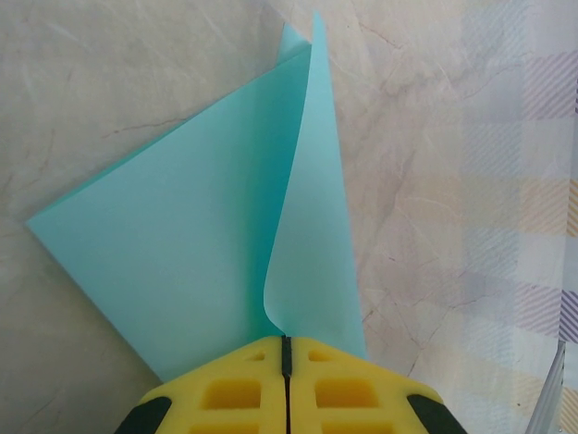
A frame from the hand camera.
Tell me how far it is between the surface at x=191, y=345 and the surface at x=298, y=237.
40 mm

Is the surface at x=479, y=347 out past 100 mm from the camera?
yes

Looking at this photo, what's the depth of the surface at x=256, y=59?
90 mm

